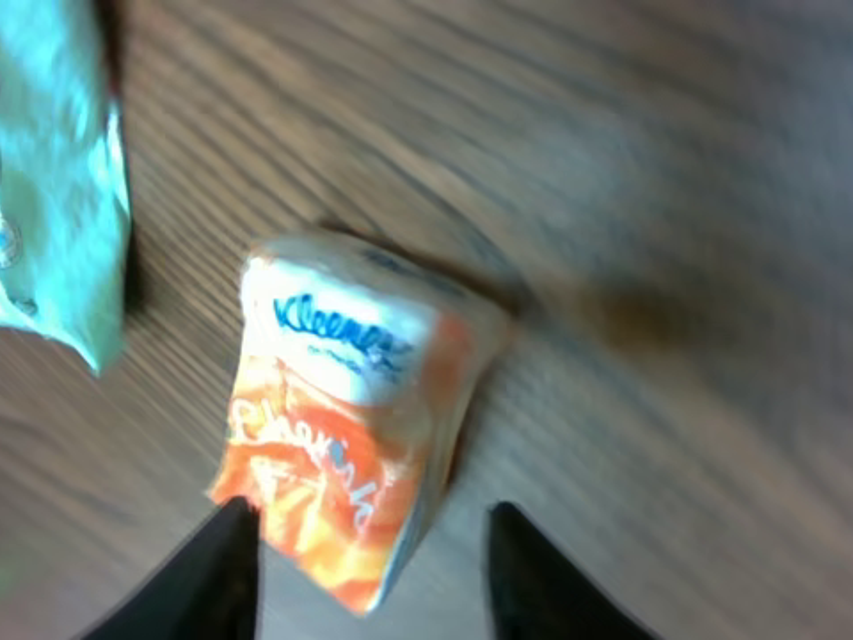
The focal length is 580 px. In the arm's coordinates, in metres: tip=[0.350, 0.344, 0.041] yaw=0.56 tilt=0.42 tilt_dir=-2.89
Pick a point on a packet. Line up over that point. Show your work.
Packet: at (370, 338)
Going straight down, the gripper lands at: (418, 481)
Offset right in the image: about -0.009 m
Offset up in the image: about 0.027 m
Image right, in the arm's axes = (cos(yaw), sin(yaw)) = (cos(0.56), sin(0.56)) = (0.847, 0.531)
Image up, in the arm's axes = (-sin(yaw), cos(yaw)) = (-0.531, 0.847)
Move = offset right * image right + offset up * image up = -0.009 * (0.847, 0.531) + 0.027 * (-0.531, 0.847) = (-0.022, 0.018) m
Target = tip + move = (0.350, 0.344) + (-0.022, 0.018) = (0.328, 0.362) m
Distance to move = sqrt((-0.022)^2 + 0.018^2) = 0.028 m
Lined up before moving (within 0.02 m)? 0.028 >= 0.02, so no
